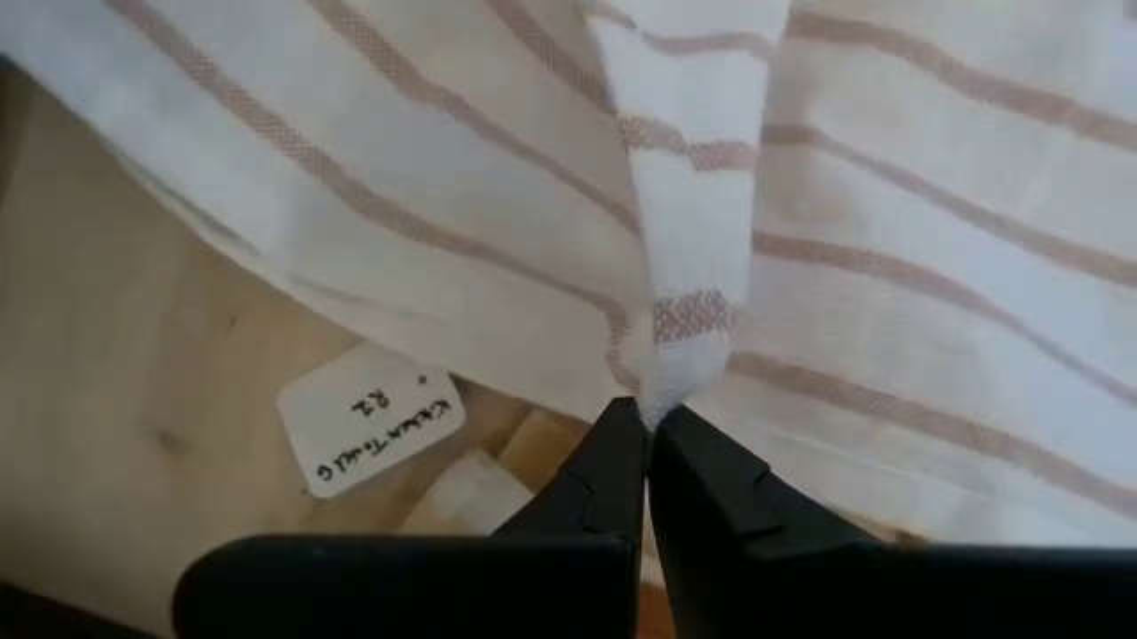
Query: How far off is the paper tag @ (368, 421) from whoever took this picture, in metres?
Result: I'd estimate 0.17 m.
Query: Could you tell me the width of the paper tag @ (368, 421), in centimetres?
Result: I'd estimate 4 cm.
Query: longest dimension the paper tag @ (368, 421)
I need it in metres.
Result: Probably 0.05 m.
